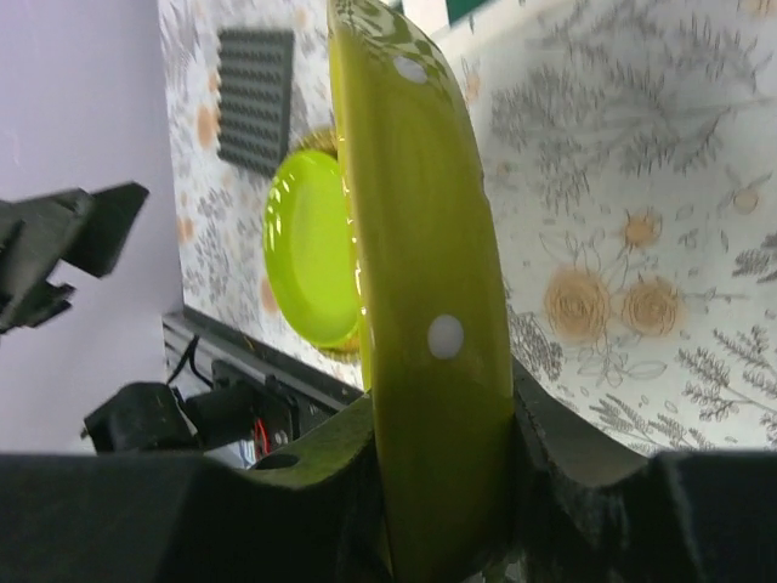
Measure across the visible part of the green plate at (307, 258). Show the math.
True size ≈ 15.2 cm
Edge pixels: (295, 153), (320, 347)
Apparent size = √((320 - 295)² + (347 - 153)²) = 196 px
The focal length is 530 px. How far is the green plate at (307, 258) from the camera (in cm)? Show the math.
Distance = focal length · true size / apparent size = 530 · 15.2 / 196 = 41.1 cm
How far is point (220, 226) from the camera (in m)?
0.60
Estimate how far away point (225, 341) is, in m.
0.63
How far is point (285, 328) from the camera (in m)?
0.52
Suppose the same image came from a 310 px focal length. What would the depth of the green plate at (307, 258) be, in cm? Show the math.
Distance = focal length · true size / apparent size = 310 · 15.2 / 196 = 24.0 cm
